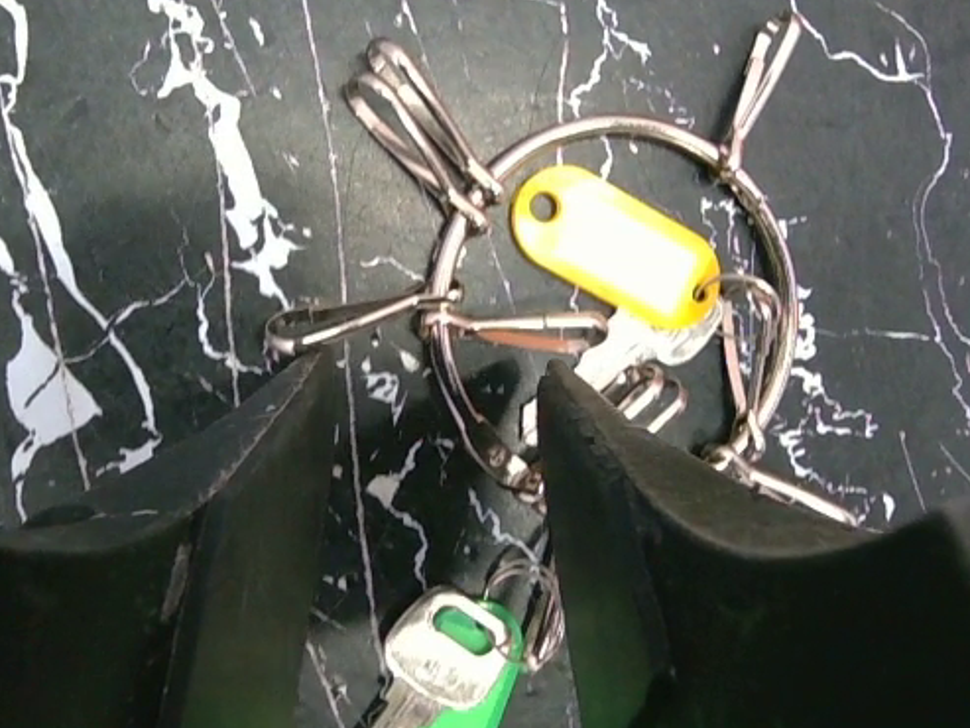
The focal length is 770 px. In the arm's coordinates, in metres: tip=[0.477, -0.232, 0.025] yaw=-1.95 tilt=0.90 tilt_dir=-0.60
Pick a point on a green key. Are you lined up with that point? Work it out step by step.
Green key: pixel (471, 638)
Spot straight below the gripper: (429, 367)
Gap right in the picture ≈ 0.009 m
Gap up in the picture ≈ -0.056 m
Picture right, in the arm's axes = (cos(yaw), sin(yaw)) = (cos(-1.95), sin(-1.95)) = (-0.370, -0.929)
Picture up, in the arm's axes = (-sin(yaw), cos(yaw)) = (0.929, -0.370)
Move = gap right · picture right + gap up · picture up = 0.009 · (-0.370, -0.929) + (-0.056) · (0.929, -0.370) = (-0.055, 0.012) m
Target = tip + move = (0.477, -0.232) + (-0.055, 0.012) = (0.422, -0.220) m
Length of the move = √((-0.055)² + 0.012²) = 0.056 m
Lined up (within 0.02 m)? 0.056 ≥ 0.02, so no
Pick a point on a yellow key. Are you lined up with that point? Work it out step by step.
Yellow key: pixel (585, 231)
Spot straight below the gripper: (429, 367)
Gap right in the picture ≈ 0.032 m
Gap up in the picture ≈ 0.027 m
Picture right, in the arm's axes = (cos(yaw), sin(yaw)) = (cos(-1.95), sin(-1.95)) = (-0.370, -0.929)
Picture up, in the arm's axes = (-sin(yaw), cos(yaw)) = (0.929, -0.370)
Move = gap right · picture right + gap up · picture up = 0.032 · (-0.370, -0.929) + 0.027 · (0.929, -0.370) = (0.013, -0.040) m
Target = tip + move = (0.477, -0.232) + (0.013, -0.040) = (0.490, -0.272) m
Length of the move = √(0.013² + (-0.040)²) = 0.042 m
Lined up (within 0.02 m)? 0.042 ≥ 0.02, so no
